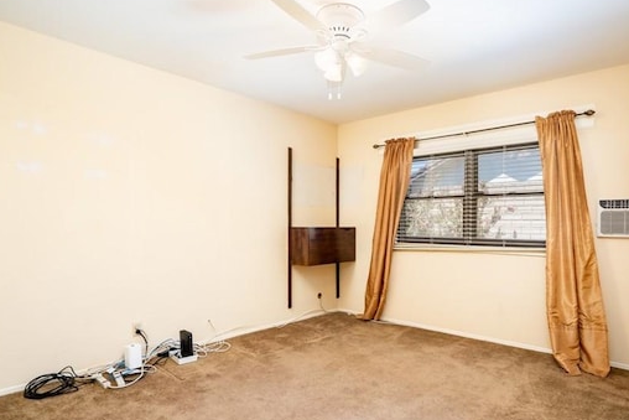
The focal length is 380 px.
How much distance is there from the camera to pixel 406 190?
4.27 meters

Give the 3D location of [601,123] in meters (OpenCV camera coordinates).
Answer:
(2.40, -0.72, 3.02)

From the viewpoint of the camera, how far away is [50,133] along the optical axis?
2.90m

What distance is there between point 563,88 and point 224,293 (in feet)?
12.1

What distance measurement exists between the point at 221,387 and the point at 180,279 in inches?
46.4

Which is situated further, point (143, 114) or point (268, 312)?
point (268, 312)

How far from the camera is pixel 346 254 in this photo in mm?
4596

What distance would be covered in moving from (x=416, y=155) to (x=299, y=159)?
4.53 feet

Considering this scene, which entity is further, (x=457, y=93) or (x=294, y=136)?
(x=294, y=136)

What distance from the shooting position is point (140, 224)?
3.32m

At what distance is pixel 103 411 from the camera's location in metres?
2.38

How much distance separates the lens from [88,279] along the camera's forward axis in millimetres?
3022

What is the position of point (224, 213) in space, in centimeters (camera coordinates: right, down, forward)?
(-89, 4, 389)

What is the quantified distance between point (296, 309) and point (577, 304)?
286cm

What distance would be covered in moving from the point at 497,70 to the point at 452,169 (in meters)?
1.14

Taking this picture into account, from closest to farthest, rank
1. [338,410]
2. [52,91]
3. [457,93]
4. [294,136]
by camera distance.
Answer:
[338,410] → [52,91] → [457,93] → [294,136]

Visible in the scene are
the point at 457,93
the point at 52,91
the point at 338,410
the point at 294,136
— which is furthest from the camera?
the point at 294,136

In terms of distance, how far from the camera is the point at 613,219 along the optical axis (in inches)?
114

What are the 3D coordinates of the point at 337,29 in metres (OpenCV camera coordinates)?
(0.14, -1.02, 2.19)

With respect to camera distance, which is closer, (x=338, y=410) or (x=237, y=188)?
(x=338, y=410)

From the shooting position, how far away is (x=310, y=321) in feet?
14.6

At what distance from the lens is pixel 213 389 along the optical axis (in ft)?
8.74

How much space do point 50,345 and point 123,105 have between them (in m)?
1.89
